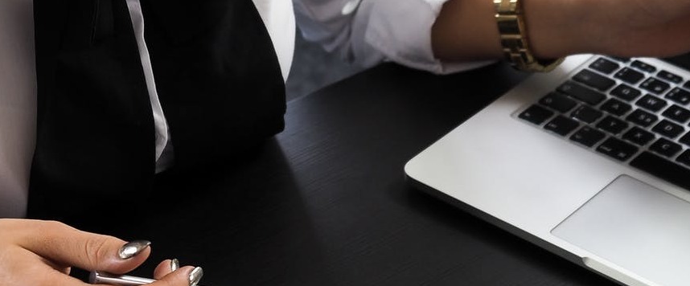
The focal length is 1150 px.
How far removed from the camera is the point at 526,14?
1.04 m

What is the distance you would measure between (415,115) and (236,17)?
0.62 feet

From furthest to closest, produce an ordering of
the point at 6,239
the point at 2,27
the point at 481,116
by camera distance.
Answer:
the point at 481,116 > the point at 2,27 > the point at 6,239

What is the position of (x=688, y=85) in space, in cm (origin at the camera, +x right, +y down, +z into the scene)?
(31, -5, 102)

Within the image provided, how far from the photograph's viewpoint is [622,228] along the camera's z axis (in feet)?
2.87

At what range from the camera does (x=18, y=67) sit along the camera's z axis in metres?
0.86

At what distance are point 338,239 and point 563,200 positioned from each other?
18cm

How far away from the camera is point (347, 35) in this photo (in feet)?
3.85

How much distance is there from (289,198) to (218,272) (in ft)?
0.35

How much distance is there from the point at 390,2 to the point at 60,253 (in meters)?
0.50

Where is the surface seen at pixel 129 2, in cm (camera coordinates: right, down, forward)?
(-16, -11, 87)

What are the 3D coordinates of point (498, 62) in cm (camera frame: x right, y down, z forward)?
(15, -8, 110)

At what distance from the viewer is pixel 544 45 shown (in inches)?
40.8

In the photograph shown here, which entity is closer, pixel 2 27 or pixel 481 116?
pixel 2 27

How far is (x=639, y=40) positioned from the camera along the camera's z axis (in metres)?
1.01

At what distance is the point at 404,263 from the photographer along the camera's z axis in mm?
864

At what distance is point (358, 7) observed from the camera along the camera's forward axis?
1.14 m

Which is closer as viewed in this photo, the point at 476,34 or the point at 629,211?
the point at 629,211

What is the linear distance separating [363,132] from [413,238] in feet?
0.51

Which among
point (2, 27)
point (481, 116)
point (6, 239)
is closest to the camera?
point (6, 239)

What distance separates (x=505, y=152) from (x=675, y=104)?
0.16 meters

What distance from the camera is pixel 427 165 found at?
938 millimetres

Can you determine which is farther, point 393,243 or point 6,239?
point 393,243
